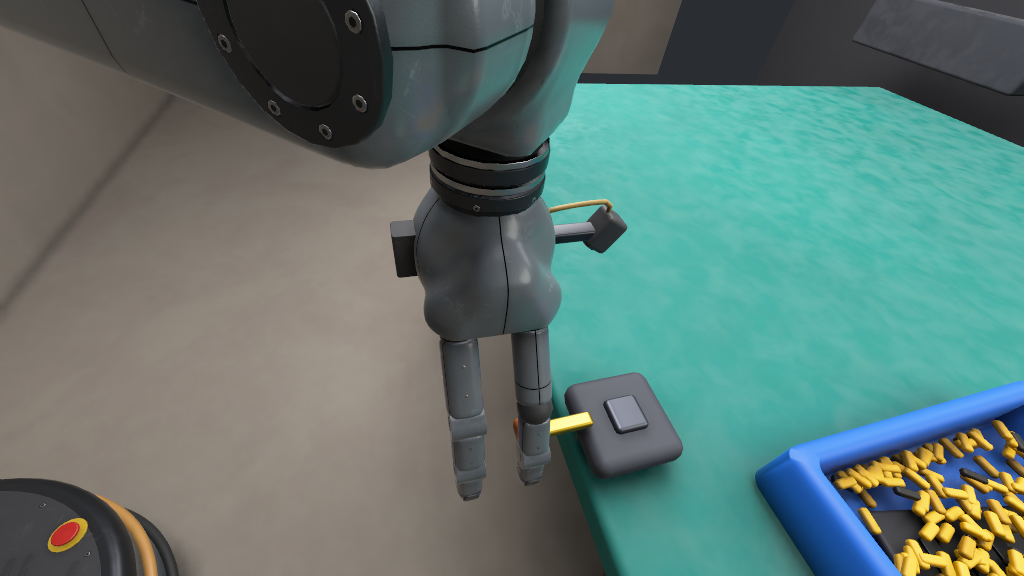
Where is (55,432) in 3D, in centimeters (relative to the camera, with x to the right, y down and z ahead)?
(-113.6, 35.9, 97.4)

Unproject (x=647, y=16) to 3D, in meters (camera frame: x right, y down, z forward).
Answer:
(1.117, -2.238, 3.226)

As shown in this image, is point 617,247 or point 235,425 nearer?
point 617,247

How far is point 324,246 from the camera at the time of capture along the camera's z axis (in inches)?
60.75

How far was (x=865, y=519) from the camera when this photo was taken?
0.982 ft

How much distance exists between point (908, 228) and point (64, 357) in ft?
6.625

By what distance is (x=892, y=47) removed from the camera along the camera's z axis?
4.474 feet

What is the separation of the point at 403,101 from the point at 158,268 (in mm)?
1776

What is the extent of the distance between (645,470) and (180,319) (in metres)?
1.477

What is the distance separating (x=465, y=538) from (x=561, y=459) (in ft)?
1.003

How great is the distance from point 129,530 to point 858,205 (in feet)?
4.726

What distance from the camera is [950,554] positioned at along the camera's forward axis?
0.966ft

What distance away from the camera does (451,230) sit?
0.196 m

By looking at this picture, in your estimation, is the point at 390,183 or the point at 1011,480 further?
the point at 390,183

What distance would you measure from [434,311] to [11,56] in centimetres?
217.9

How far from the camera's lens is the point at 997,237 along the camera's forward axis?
0.673 metres

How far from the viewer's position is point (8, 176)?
127.8 centimetres

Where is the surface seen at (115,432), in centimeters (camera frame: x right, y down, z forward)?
(-100.0, 36.5, 98.7)

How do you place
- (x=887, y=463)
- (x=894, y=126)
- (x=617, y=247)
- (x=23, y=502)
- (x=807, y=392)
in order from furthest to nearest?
(x=894, y=126) > (x=23, y=502) > (x=617, y=247) > (x=807, y=392) > (x=887, y=463)

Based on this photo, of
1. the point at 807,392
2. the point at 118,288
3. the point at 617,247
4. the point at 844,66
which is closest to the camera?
the point at 807,392

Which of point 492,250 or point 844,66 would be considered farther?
point 844,66

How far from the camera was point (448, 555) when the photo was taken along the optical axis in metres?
0.877

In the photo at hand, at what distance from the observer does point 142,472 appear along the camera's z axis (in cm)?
93.1
